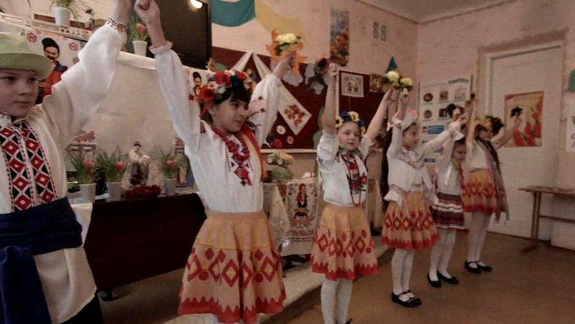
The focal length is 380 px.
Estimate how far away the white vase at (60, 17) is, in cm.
196.3
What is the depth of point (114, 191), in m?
1.948
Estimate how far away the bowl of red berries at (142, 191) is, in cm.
205.1
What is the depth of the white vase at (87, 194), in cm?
181.6
